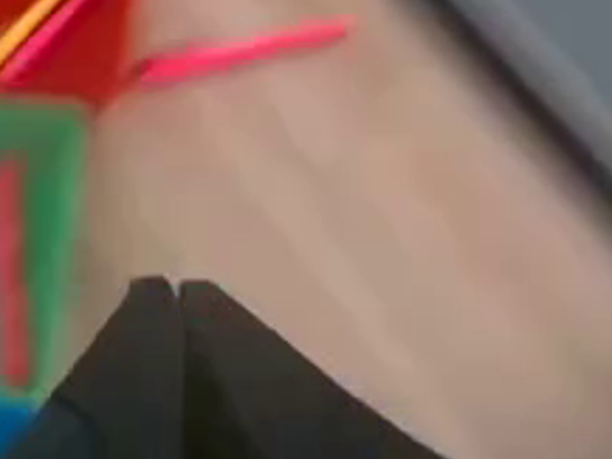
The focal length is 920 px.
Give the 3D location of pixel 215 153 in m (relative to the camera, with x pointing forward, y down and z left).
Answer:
(0.525, -0.044, 0.052)

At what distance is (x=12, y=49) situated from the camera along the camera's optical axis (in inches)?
20.19

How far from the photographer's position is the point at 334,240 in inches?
20.41

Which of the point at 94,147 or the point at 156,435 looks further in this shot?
the point at 94,147

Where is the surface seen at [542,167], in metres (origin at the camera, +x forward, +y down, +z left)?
(0.558, -0.036, -0.129)

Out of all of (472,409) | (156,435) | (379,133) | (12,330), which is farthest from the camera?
(379,133)

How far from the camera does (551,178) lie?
1.828 feet

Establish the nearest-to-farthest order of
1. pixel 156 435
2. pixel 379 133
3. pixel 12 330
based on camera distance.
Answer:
pixel 156 435, pixel 12 330, pixel 379 133

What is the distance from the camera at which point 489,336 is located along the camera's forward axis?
515mm

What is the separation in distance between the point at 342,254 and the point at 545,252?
110mm

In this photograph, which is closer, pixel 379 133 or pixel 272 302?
pixel 272 302

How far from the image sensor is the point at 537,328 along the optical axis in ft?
1.711

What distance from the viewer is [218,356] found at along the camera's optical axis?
0.084m

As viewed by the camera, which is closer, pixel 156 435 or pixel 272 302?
pixel 156 435

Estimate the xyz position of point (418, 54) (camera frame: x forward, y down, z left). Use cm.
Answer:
(57.3, -10.6, -6.5)

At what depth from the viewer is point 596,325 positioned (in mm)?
529

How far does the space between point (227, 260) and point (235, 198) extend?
3.7 cm

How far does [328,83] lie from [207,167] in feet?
0.303

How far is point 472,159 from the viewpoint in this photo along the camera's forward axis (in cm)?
55.3

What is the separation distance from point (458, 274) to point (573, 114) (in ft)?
0.388

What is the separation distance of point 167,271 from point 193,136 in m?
0.084

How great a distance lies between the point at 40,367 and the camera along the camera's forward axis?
454 millimetres
